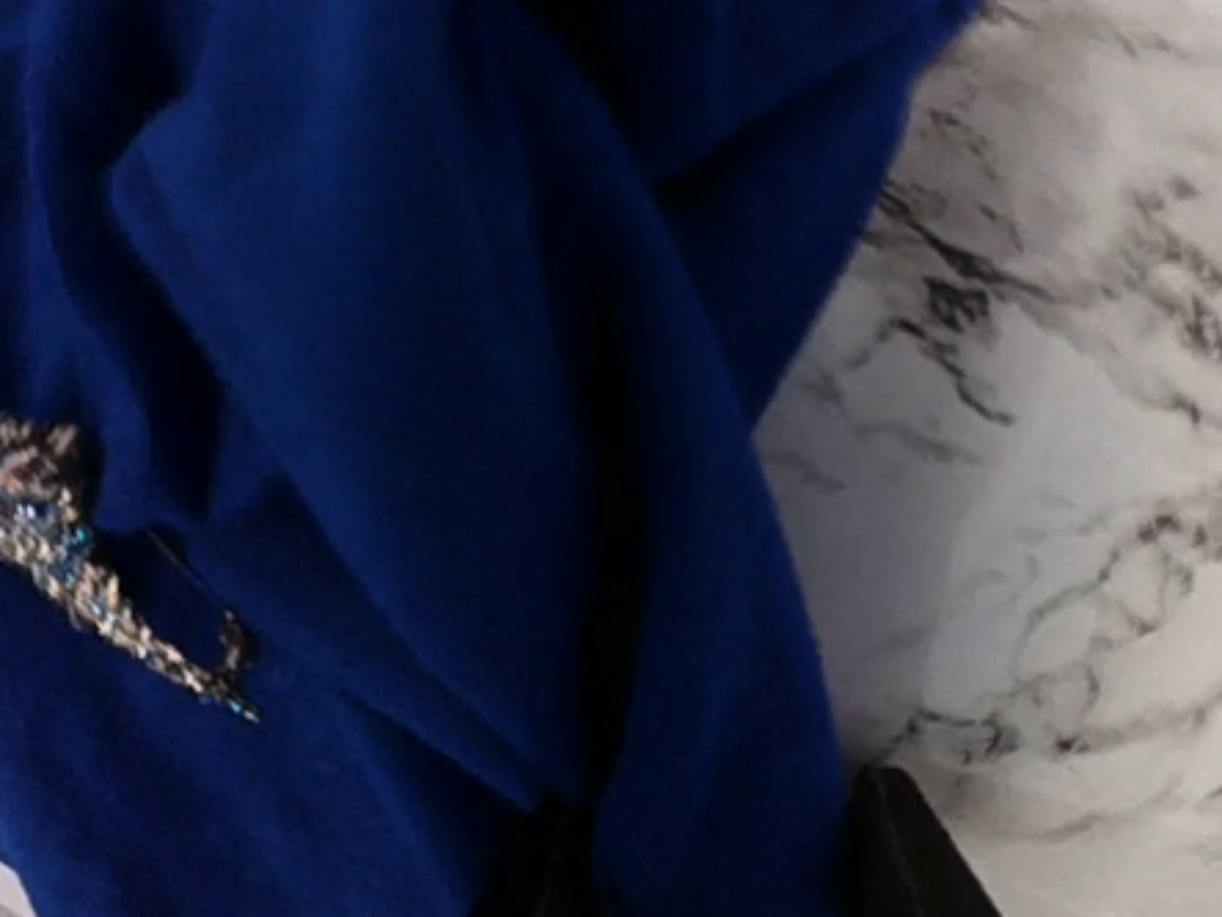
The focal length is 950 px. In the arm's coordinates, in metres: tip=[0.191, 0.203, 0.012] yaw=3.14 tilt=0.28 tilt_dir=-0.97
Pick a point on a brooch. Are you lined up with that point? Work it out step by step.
Brooch: at (56, 552)
Spot straight below the gripper: (716, 832)
Error right in the image ≈ -0.081 m
Error up in the image ≈ 0.027 m
Image right, in the arm's axes = (cos(yaw), sin(yaw)) = (cos(3.14), sin(3.14)) = (-1.000, 0.002)
Image up, in the arm's axes = (-sin(yaw), cos(yaw)) = (-0.002, -1.000)
Move = error right × image right + error up × image up = -0.081 × (-1.000, 0.002) + 0.027 × (-0.002, -1.000) = (0.081, -0.027) m
Target = tip + move = (0.191, 0.203) + (0.081, -0.027) = (0.272, 0.176) m
Length of the move = √(0.081² + (-0.027)²) = 0.085 m
Lined up (within 0.02 m)? 0.085 ≥ 0.02, so no
